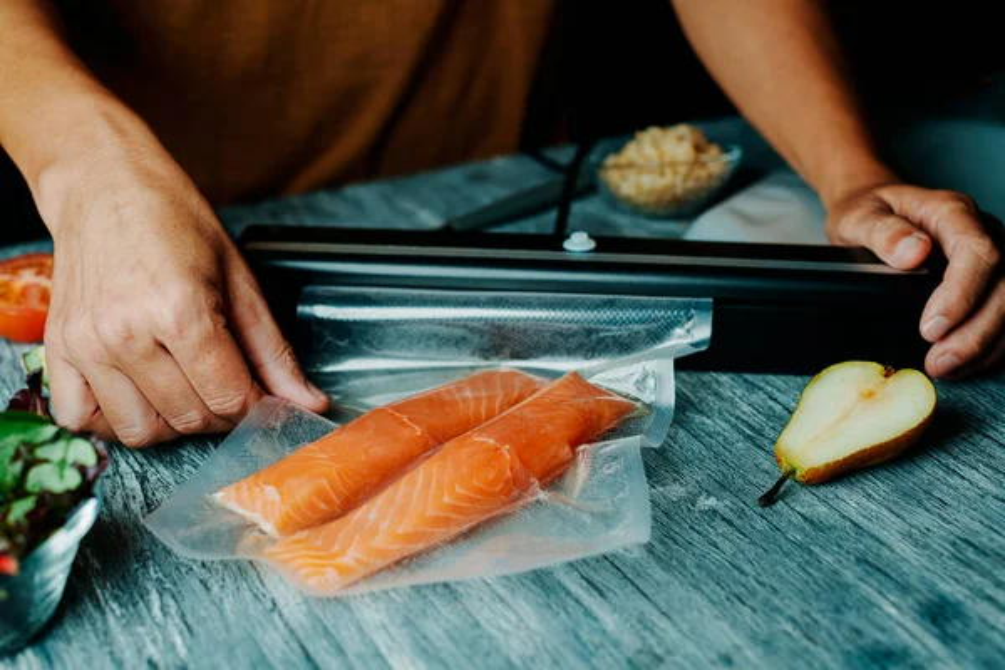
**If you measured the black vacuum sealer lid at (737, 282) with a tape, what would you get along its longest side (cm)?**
roughly 34.5 centimetres

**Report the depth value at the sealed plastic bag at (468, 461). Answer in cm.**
roughly 67.0 centimetres

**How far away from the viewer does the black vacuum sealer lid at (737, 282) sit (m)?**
roughly 0.749 metres

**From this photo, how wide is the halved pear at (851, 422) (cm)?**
roughly 4.9 centimetres

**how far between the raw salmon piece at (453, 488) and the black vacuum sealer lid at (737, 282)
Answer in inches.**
roughly 7.5 inches

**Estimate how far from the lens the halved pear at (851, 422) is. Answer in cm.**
roughly 69.4 centimetres

